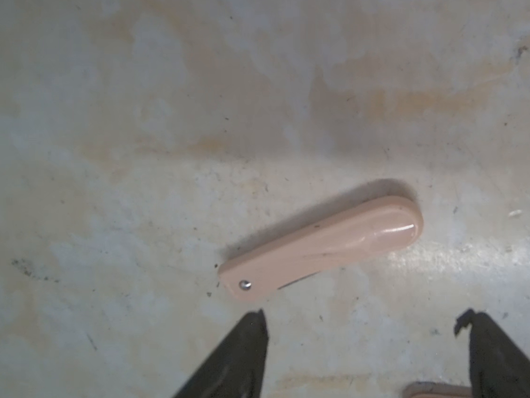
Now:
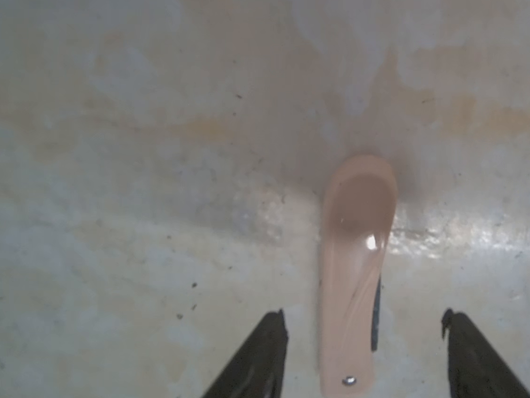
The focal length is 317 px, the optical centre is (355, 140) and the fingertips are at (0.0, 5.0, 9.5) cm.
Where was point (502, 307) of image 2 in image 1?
[457, 260]
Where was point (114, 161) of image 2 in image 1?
[156, 176]
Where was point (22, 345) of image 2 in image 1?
[107, 328]
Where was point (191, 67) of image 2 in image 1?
[195, 104]
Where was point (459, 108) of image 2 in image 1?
[375, 99]
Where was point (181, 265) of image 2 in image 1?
[205, 250]
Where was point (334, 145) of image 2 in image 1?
[293, 141]
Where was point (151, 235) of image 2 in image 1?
[183, 228]
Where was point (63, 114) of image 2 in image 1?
[125, 149]
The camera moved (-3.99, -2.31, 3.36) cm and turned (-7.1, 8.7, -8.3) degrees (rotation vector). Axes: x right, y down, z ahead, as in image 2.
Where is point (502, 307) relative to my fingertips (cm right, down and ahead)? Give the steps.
Match in image 1: (457, 260)
Lens distortion: small
Corrected for the turn = (457, 260) rotated by (7.1, -8.7, 8.3) degrees = (389, 223)
Disparity in x = 389 - 502 = -113 px
Pixels from centre = 389 - 355 = 34 px
Depth = (focal length * move right - pixels from centre * move ahead) / disparity = (317 * (-3.99) - 34 * 3.36) / (-113) = (-1264.83 - 114.24) / (-113) = -1379.07 / (-113) = 12.2 cm
Right of the camera ≈ 5.6 cm
Down from the camera ≈ 5.9 cm
From the fingertips = (right, down, depth) - fingertips = (5.6, 5.9, 12.2) - (0.0, 5.0, 9.5) = (5.6, 0.9, 2.7) cm
Would closing now pinch that exact spot? no
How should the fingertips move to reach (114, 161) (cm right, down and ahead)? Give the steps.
Match in image 1: (156, 176)
Lens distortion: small
Corrected for the turn = (156, 176) rotated by (7.1, -8.7, 8.3) degrees = (81, 102)
Disparity in y = 102 - 161 = -59 px
Pixels from centre = 102 - 140 = -38 px
Depth = (focal length * move down - pixels from centre * move ahead) / disparity = (317 * (-2.31) - (-38) * 3.36) / (-59) = (-732.27 - (-127.68)) / (-59) = -604.59 / (-59) = 10.2 cm
Right of the camera = (x - centre x) * depth / focal length = (114 - 355) * 10.2 / 317 = -7.8 cm
Down from the camera = (y - centre y) * depth / focal length = (161 - 140) * 10.2 / 317 = 0.7 cm
From the fingertips = (right, down, depth) - fingertips = (-7.8, 0.7, 10.2) - (0.0, 5.0, 9.5) = (-7.8, -4.3, 0.7) cm
Would closing now pinch that exact spot? no
